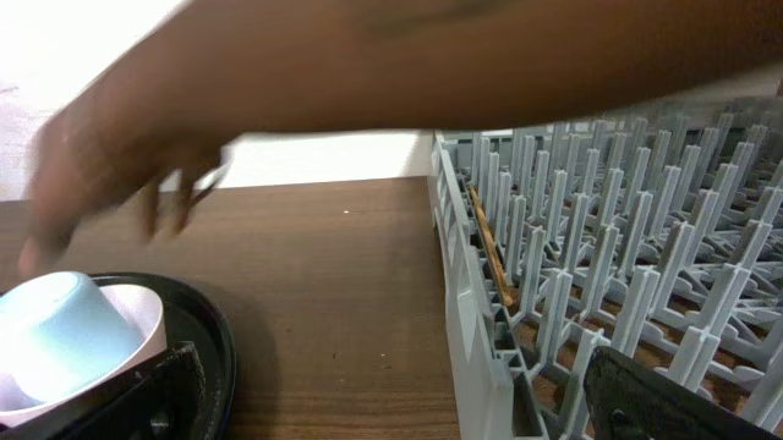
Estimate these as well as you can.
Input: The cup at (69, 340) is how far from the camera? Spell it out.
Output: twenty-nine centimetres
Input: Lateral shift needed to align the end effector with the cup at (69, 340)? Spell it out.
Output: left twenty-four centimetres
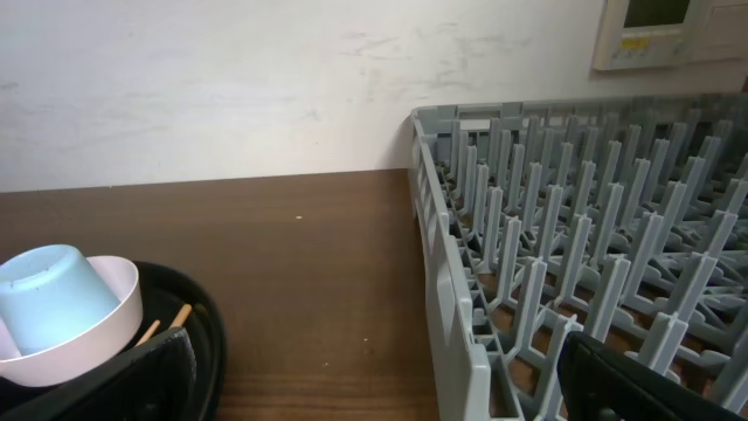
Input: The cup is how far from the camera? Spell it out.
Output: twenty-eight centimetres
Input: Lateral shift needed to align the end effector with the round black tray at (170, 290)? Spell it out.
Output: left eighteen centimetres
